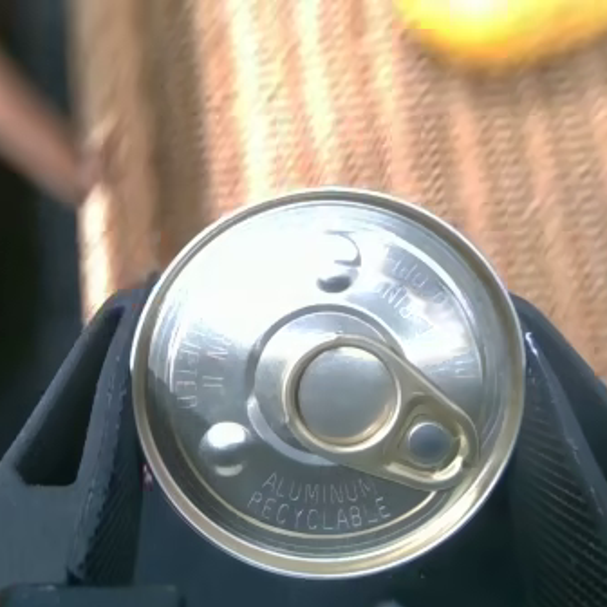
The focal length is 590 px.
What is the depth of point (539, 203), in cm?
23.9
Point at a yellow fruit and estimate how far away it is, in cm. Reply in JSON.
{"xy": [504, 28], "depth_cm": 20.5}
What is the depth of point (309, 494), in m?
0.102
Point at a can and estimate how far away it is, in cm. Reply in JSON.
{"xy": [327, 383], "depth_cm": 10.1}
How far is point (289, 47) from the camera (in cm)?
24.7
